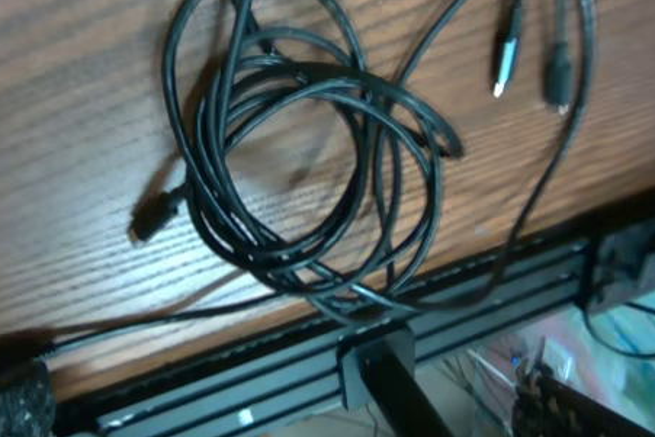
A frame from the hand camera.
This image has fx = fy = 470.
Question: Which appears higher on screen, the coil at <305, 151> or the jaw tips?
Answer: the coil at <305, 151>

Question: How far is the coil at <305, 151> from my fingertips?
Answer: 14.3 cm

